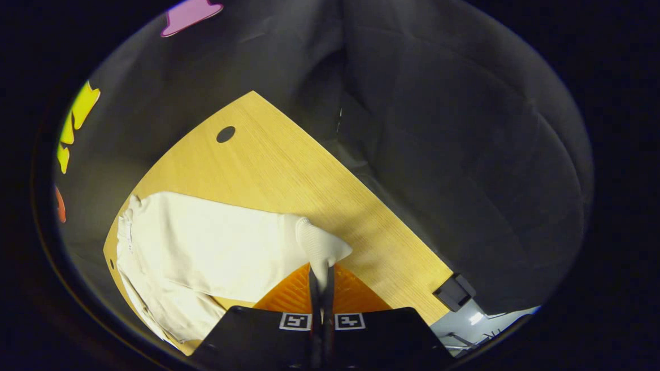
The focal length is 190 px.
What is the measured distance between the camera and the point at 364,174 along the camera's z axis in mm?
1127

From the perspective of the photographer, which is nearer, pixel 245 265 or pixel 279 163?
pixel 245 265

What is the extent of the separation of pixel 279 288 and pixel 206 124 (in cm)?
59.2

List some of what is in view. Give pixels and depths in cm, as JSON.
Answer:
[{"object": "wooden table", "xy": [277, 148], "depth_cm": 37.0}]

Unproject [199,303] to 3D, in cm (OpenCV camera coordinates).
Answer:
(-23.7, 24.6, 19.8)

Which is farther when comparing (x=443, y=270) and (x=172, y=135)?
(x=172, y=135)

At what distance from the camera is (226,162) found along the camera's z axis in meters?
0.373

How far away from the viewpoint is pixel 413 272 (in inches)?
8.83

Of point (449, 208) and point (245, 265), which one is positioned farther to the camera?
point (449, 208)

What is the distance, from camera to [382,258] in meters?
0.243

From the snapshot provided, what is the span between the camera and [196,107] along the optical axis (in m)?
0.419

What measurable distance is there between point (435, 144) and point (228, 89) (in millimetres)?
707

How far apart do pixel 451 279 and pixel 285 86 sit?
77.0cm

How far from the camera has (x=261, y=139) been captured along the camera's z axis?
15.36 inches

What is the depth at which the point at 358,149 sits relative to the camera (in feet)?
3.312

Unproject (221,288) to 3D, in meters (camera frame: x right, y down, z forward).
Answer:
(-0.186, 0.202, 0.225)

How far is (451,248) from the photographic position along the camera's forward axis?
0.753 meters

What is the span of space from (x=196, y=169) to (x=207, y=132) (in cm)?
14.9
